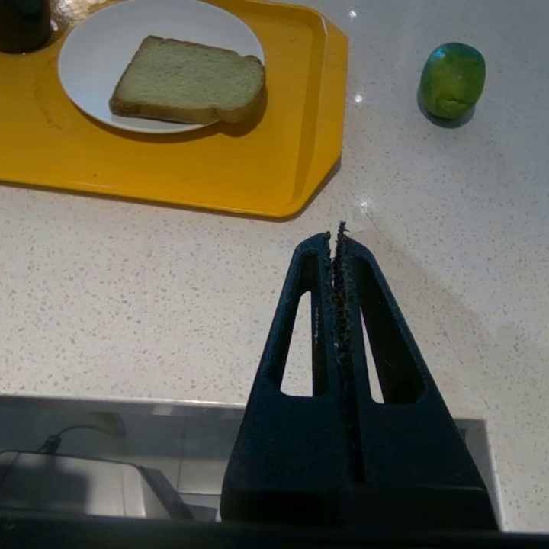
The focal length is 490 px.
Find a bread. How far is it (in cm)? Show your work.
Location: (191, 82)
Endpoints: (123, 74), (262, 90)
Span in the image = √((262 − 123)² + (90 − 74)²) = 140 px
Physical span ≈ 13.6 cm
Distance = focal length × physical span / span in the image = 490 × 13.6 / 140 = 47.6 cm
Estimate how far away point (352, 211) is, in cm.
45.0
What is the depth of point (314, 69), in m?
0.519
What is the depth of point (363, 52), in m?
0.558
